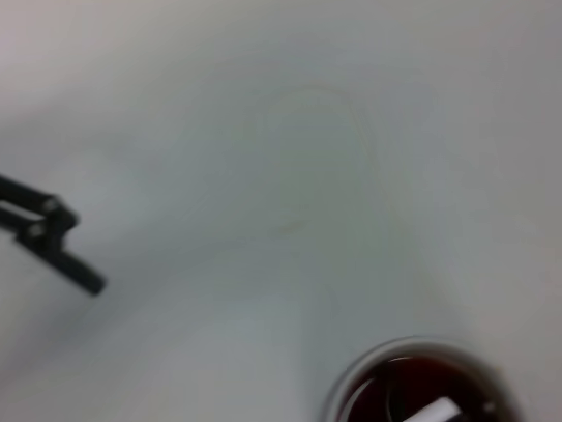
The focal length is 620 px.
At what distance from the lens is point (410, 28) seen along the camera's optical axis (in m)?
0.414

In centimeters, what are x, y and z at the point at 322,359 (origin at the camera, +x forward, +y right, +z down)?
(34.3, 2.3, 8.1)

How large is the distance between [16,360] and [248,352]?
0.134 m

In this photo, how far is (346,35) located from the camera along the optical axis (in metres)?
0.414

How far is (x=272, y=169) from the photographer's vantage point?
0.385 meters

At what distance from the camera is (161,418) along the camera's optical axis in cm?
33.9

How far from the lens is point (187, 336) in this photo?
355 mm

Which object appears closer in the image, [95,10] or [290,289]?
[290,289]

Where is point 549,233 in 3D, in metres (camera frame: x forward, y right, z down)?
(0.354, 0.151, 0.013)

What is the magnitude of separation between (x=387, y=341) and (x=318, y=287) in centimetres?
4.9

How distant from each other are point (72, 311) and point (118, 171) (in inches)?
3.56

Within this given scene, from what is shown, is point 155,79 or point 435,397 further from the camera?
point 155,79

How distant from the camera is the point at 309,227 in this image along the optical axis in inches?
14.56

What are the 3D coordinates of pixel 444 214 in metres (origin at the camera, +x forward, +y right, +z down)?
(0.366, 0.096, 0.002)

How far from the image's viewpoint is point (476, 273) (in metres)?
0.351

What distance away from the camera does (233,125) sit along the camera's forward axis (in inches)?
15.71

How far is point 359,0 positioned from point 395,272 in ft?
0.617

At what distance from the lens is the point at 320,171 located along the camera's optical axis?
1.250ft

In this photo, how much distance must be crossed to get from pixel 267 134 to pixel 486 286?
159 mm

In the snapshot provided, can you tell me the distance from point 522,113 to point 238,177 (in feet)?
0.580

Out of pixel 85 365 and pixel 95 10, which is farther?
pixel 95 10
